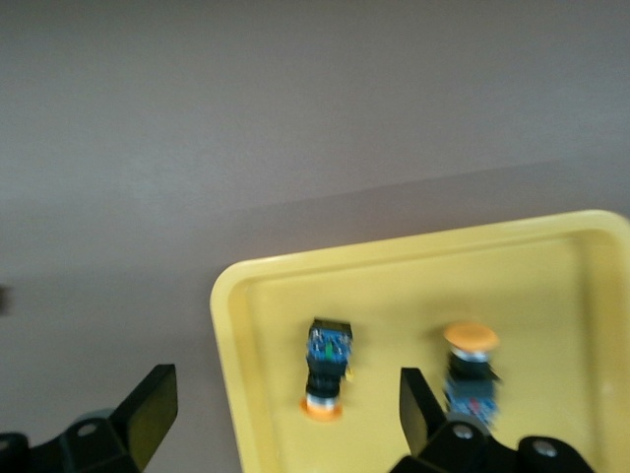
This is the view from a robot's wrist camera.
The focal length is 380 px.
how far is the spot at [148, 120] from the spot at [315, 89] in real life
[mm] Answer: 147 mm
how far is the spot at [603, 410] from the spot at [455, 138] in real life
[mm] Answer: 260 mm
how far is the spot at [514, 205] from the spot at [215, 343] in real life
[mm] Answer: 285 mm
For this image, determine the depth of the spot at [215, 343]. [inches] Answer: 13.7 in
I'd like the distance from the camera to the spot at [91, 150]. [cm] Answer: 33.5 cm
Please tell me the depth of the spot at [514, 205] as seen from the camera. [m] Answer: 0.309 m
